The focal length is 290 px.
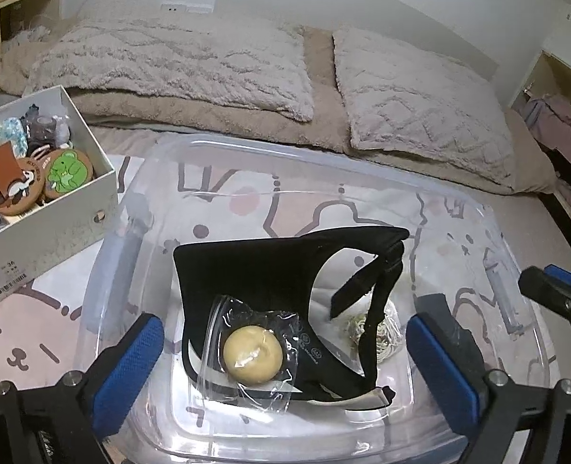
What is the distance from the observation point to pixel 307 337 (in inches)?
12.14

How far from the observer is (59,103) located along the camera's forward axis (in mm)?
377

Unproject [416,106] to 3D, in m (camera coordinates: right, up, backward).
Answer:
(0.341, 0.324, -0.650)

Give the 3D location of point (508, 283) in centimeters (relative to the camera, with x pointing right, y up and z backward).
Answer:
(24.6, -5.7, -24.9)

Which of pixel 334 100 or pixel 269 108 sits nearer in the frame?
pixel 269 108

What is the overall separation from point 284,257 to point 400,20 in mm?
994

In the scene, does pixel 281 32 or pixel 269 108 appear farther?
pixel 281 32

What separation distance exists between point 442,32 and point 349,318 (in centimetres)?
107.7

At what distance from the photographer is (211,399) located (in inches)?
11.14

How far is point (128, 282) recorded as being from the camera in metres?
0.161

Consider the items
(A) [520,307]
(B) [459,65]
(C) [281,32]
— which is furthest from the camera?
(B) [459,65]

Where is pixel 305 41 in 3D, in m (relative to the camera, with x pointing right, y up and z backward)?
(0.062, 0.562, -0.729)

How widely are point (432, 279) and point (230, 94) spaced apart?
537mm

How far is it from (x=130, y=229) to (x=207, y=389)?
0.217 metres

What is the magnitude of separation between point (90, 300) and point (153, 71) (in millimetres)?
528

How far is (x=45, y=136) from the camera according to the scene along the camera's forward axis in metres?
0.328

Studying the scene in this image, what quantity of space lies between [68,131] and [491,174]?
1113 millimetres

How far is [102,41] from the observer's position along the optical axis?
0.417 meters

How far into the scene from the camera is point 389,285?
0.713 ft

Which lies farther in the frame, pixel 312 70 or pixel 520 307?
pixel 312 70

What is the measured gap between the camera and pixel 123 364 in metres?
0.077

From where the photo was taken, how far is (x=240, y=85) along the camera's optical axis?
550 millimetres

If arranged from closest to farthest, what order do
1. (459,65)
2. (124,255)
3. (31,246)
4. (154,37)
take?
(124,255) → (31,246) → (154,37) → (459,65)
